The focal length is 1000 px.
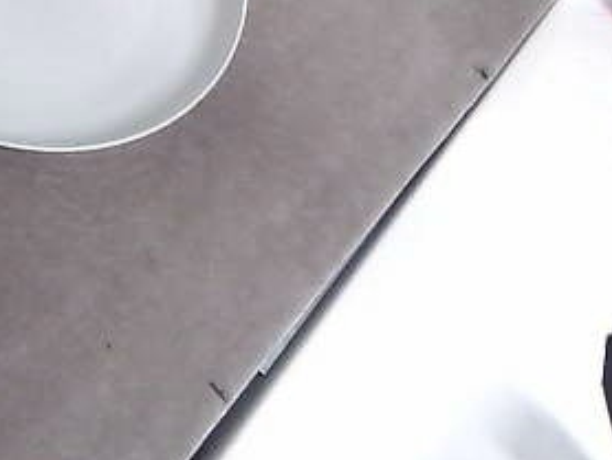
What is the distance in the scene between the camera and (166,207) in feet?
1.32

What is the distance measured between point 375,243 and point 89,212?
13.3 centimetres

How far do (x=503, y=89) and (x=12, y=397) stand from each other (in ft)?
0.97

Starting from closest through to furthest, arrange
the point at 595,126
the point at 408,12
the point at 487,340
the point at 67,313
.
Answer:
the point at 67,313, the point at 487,340, the point at 408,12, the point at 595,126

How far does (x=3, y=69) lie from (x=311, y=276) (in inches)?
5.96

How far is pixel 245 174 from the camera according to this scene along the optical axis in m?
0.42

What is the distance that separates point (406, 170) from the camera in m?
0.46

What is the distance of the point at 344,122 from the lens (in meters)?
0.46

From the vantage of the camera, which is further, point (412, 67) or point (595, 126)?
point (595, 126)

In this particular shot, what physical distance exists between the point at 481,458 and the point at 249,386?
108 millimetres

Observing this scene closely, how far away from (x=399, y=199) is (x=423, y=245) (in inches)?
0.93

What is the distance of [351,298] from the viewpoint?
437mm

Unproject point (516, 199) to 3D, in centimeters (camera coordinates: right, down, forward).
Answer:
(10.3, -1.6, 49.9)

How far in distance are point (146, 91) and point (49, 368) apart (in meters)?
0.12

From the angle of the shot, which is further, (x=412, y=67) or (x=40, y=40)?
(x=412, y=67)

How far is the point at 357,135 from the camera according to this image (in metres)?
0.46

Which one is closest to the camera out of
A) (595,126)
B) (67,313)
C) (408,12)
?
(67,313)

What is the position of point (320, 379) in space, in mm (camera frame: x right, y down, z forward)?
(6, 61, 419)

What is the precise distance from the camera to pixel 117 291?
383 millimetres

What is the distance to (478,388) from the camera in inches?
17.86

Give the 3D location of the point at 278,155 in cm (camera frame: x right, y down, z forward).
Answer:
(-1.2, -3.3, 43.5)

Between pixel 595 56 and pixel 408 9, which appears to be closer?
pixel 408 9

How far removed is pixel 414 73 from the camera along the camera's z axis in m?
0.48
